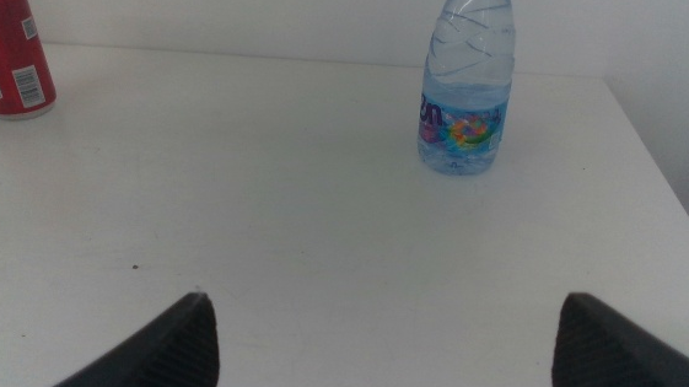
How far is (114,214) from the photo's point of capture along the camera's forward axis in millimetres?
392

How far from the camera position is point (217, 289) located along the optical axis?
33.8 centimetres

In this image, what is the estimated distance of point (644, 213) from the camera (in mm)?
410

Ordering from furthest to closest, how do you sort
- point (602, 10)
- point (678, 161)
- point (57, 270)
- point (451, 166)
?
point (678, 161), point (602, 10), point (451, 166), point (57, 270)

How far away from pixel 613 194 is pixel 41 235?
41.2 cm

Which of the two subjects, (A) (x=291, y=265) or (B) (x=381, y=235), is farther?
(B) (x=381, y=235)

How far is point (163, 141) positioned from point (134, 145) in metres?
0.02

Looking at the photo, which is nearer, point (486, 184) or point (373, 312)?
point (373, 312)

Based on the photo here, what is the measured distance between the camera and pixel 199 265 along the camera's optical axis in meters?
0.35

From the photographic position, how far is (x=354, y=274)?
352 mm

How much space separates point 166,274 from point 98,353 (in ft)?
0.20

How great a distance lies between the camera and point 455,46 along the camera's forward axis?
38.3cm

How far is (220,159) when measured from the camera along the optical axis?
45.1 cm

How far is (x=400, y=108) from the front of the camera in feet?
1.75

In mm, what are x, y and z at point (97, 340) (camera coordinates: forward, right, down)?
(307, -134, 80)

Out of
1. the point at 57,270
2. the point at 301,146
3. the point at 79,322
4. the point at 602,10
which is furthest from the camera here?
the point at 602,10

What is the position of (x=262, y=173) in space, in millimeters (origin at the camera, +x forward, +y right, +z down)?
(437, -65, -15)

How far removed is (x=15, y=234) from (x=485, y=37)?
0.34m

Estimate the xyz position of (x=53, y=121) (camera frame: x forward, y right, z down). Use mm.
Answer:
(490, -252, -63)

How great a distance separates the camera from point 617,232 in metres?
0.39

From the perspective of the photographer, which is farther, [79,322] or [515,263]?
[515,263]

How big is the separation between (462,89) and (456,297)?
150mm

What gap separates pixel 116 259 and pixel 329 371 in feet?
0.52
